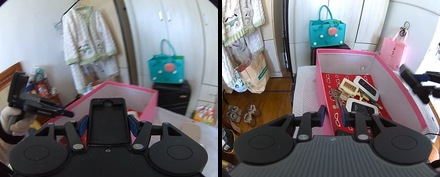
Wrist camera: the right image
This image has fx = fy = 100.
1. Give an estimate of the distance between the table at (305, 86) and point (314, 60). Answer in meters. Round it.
0.58 meters
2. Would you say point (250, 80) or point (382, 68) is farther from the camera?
point (250, 80)
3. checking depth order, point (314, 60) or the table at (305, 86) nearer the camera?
the table at (305, 86)
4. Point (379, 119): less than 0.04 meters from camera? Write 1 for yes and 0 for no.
0
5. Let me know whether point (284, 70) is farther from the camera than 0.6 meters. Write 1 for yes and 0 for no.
1
